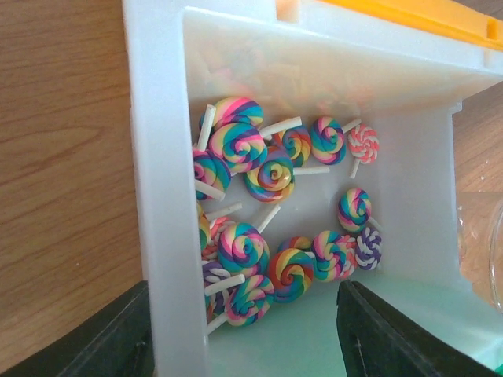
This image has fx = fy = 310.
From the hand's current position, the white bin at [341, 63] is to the right.
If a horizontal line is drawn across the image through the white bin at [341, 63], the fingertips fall below it.
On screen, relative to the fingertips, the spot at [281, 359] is lower.
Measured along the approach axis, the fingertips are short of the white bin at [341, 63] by 3.7 centimeters.
